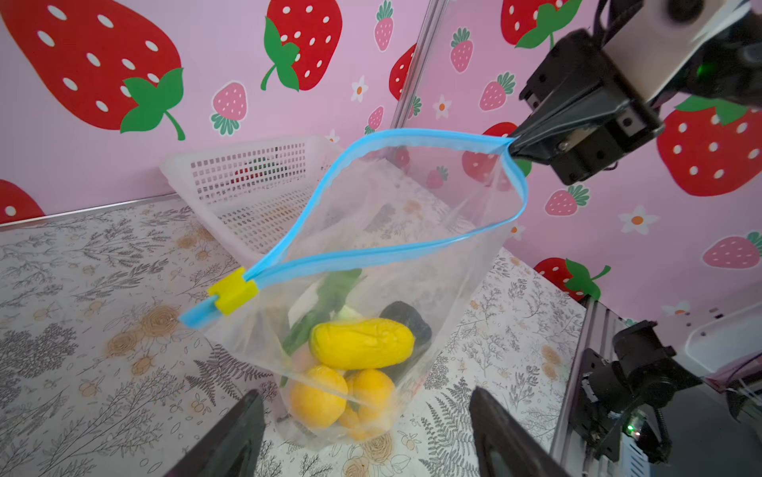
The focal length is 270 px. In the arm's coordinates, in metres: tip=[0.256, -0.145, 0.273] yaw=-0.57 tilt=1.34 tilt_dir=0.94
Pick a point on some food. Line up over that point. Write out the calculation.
Food: pixel (318, 406)
Spot straight below the gripper: below the picture
Error right in the picture ≈ -0.005 m
Error up in the picture ≈ 0.061 m
Picture right, in the arm's axes = (cos(yaw), sin(yaw)) = (cos(-0.57), sin(-0.57)) = (0.842, -0.540)
Picture up, in the arm's axes = (-sin(yaw), cos(yaw)) = (0.540, 0.842)
Move = error right × picture right + error up × picture up = -0.005 × (0.842, -0.540) + 0.061 × (0.540, 0.842) = (0.029, 0.054) m
Target = tip + move = (0.256, -0.145) + (0.029, 0.054) = (0.285, -0.091) m
Distance to move = √(0.029² + 0.054²) = 0.061 m
Already lined up (within 0.02 m)? 0.061 ≥ 0.02, so no
